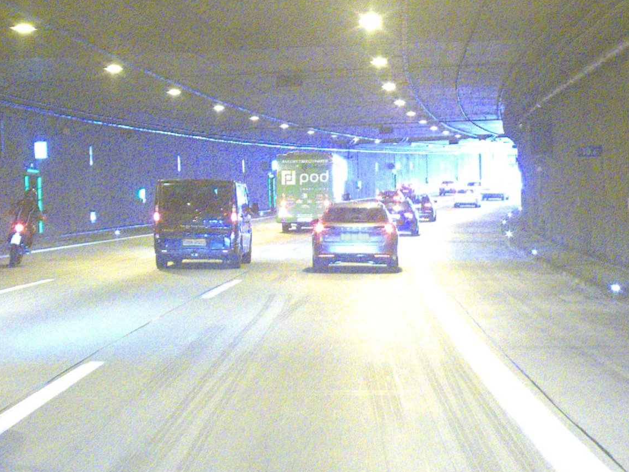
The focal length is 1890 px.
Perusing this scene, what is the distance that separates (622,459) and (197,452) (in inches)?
101

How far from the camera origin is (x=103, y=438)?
12.0 m

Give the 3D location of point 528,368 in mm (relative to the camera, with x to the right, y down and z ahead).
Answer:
(1953, 1200, 17246)

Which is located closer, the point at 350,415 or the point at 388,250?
the point at 350,415

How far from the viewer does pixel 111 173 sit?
70.3 metres

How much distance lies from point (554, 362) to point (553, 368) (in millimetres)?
714

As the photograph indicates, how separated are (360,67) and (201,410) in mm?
40836

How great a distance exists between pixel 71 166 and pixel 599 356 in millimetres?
46442

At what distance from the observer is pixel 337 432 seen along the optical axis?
1246cm

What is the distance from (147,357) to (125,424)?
17.6 feet

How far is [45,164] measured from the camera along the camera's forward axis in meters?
59.3

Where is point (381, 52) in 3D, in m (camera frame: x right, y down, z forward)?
(1.69, -4.63, 47.77)

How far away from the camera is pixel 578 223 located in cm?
5107

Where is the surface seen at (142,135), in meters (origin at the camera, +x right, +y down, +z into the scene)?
(-7.00, -4.04, 76.84)

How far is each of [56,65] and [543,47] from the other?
12597 millimetres

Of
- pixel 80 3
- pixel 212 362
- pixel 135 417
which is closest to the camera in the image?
pixel 135 417

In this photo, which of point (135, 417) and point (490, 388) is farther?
point (490, 388)

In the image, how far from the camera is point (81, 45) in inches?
1680

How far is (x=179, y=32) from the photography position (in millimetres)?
40440

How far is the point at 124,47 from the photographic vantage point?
142ft

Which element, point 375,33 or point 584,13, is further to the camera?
point 375,33

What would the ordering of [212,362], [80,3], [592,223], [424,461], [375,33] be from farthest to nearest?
1. [592,223]
2. [375,33]
3. [80,3]
4. [212,362]
5. [424,461]

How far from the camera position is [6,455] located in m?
11.2
